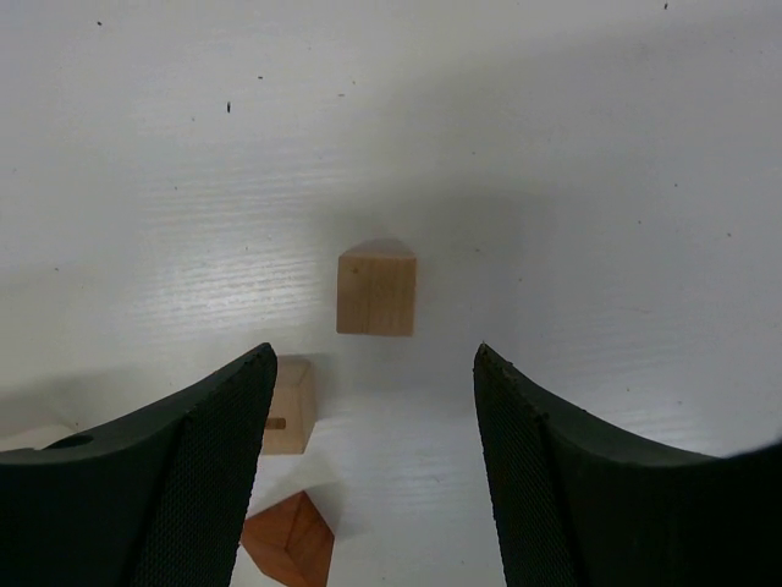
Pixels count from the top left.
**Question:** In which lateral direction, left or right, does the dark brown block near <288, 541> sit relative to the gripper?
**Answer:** Should be left.

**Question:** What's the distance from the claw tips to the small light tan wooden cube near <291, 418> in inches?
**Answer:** Approximately 2.4in.

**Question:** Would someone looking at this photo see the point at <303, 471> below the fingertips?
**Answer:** Yes.

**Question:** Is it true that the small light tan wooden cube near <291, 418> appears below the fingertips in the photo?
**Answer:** Yes.

